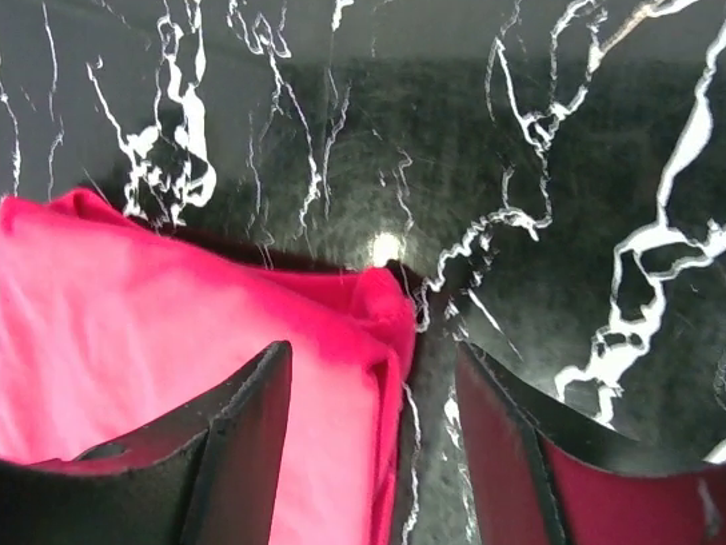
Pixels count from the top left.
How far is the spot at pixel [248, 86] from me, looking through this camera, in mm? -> Roughly 221 millimetres from the viewpoint.
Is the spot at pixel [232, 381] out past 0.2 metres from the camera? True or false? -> False
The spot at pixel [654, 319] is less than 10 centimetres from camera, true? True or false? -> False
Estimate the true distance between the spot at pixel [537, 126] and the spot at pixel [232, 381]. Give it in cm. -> About 13.2 centimetres, straight-line.
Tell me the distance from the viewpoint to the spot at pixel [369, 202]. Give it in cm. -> That's 20.9 centimetres.
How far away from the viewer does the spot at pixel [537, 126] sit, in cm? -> 17.9 centimetres from the camera.
